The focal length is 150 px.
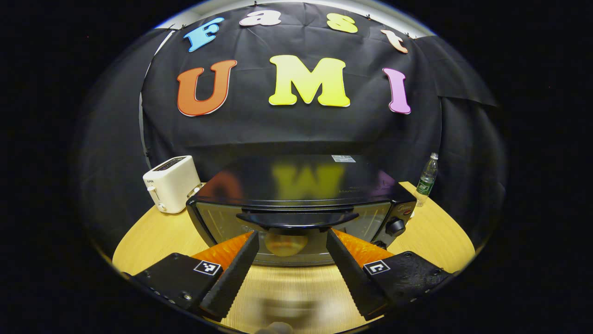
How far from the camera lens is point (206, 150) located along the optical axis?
1.738ft

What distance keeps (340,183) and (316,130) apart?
38.5cm

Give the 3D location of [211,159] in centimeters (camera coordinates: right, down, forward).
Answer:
(-35.1, -5.0, 54.6)

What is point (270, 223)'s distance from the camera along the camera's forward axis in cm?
14.0

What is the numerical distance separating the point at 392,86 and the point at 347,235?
741 millimetres

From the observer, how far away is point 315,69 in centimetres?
45.6

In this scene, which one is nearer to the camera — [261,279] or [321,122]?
[261,279]

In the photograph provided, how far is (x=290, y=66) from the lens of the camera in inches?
17.52

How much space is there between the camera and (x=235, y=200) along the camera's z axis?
0.166 metres

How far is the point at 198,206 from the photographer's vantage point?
0.523 feet

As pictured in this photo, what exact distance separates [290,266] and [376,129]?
0.632 m

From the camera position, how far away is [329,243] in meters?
0.132

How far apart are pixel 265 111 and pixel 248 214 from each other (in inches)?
18.27

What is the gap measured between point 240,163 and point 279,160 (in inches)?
3.22

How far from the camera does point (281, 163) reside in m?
0.287

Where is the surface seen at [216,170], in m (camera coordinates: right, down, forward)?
(-0.334, 0.002, 0.563)

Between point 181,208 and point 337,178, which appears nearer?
point 337,178

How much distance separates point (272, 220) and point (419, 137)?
0.843 m

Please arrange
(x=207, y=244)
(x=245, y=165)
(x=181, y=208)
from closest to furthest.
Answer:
(x=207, y=244) → (x=245, y=165) → (x=181, y=208)

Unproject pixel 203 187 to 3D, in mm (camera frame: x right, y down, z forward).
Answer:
(-138, 30, 191)

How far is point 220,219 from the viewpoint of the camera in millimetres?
167

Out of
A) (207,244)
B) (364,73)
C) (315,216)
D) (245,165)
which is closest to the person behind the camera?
(315,216)

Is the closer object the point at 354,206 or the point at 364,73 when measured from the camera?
the point at 354,206
